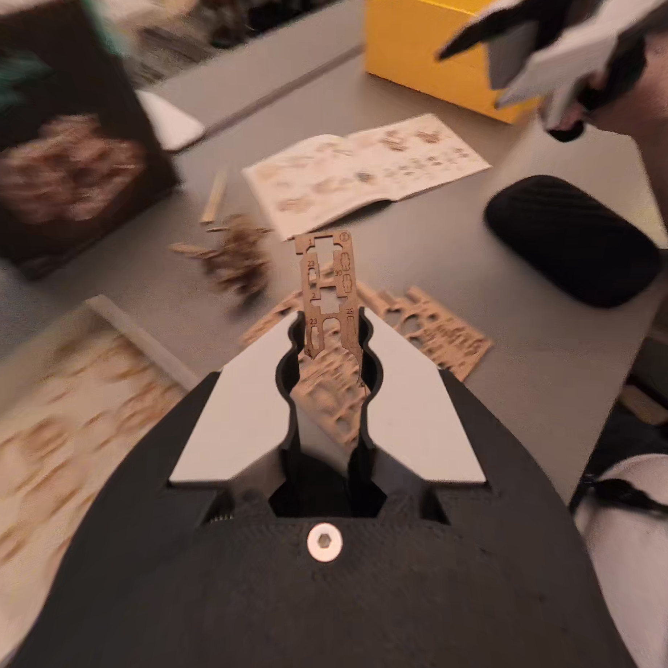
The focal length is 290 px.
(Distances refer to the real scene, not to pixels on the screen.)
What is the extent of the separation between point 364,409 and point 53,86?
0.359m

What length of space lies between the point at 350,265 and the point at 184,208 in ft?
1.006

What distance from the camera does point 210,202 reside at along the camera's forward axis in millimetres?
361

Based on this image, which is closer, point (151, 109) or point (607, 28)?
point (607, 28)

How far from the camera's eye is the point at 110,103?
0.898ft

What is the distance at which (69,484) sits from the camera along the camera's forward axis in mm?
224

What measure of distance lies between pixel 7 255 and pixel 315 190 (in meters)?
0.317

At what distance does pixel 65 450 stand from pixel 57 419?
0.097 ft

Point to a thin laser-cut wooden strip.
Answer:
[326, 277]

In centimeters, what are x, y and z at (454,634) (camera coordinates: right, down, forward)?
(1.7, 4.2, 4.0)

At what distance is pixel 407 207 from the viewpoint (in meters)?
0.371

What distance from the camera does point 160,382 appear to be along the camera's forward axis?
0.262 metres

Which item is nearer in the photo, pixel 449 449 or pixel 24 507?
pixel 449 449

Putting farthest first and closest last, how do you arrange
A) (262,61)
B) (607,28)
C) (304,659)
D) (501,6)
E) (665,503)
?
(262,61) → (665,503) → (501,6) → (607,28) → (304,659)

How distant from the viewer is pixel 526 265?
0.332 metres

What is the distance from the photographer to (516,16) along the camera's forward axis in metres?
0.213

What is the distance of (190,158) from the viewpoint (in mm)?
403

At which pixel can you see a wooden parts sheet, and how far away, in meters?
(430, 330), 0.291 meters

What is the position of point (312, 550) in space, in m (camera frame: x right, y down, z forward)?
(-0.004, 0.037, 0.050)
